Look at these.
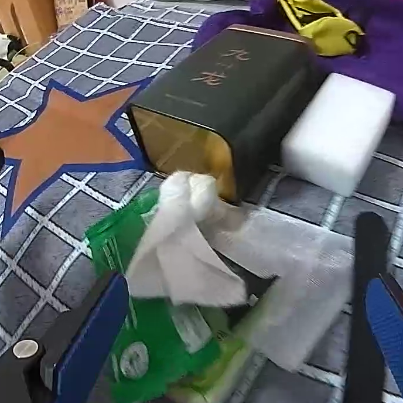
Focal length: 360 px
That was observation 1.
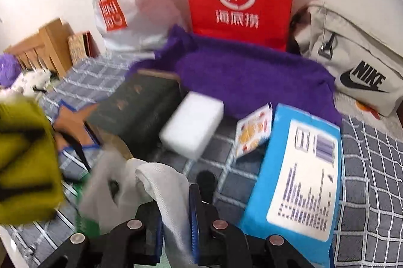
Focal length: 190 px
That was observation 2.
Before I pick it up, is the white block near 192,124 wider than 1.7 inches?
yes
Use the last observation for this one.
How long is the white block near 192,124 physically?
3.3 inches, roughly.
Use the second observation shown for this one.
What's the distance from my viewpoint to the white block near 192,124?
It's 8.6 inches away.
